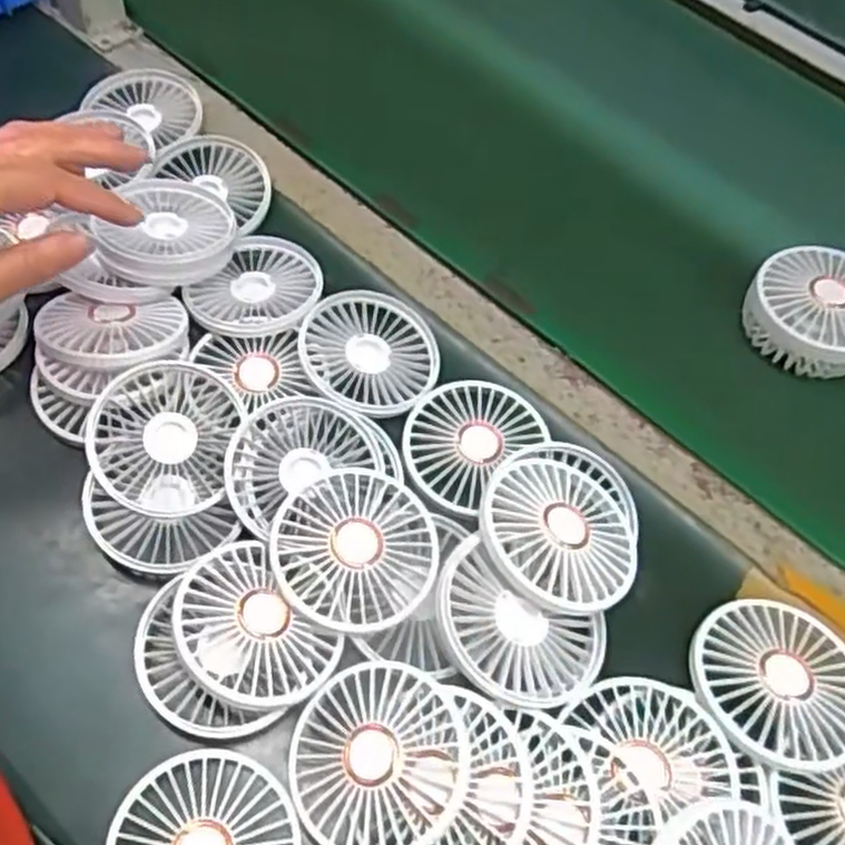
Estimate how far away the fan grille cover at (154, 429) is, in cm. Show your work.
Edges: (85, 425), (240, 425)
True span ≈ 8.9 cm
Apparent span = 240 - 85 = 155 px
Focal length ≈ 830 px
Depth = focal length · true span / apparent span = 830 · 8.9 / 155 = 47.7 cm
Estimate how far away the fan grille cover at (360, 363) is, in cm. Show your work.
Edges: (297, 352), (440, 352)
True span ≈ 9.0 cm
Apparent span = 440 - 297 = 143 px
Depth = focal length · true span / apparent span = 830 · 9.0 / 143 = 52.2 cm
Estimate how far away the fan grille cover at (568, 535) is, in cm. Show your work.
Edges: (558, 461), (558, 615)
True span ≈ 8.2 cm
Apparent span = 615 - 461 = 154 px
Depth = focal length · true span / apparent span = 830 · 8.2 / 154 = 44.2 cm
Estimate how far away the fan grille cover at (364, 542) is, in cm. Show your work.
Edges: (267, 552), (440, 552)
True span ≈ 9.2 cm
Apparent span = 440 - 267 = 173 px
Depth = focal length · true span / apparent span = 830 · 9.2 / 173 = 44.1 cm
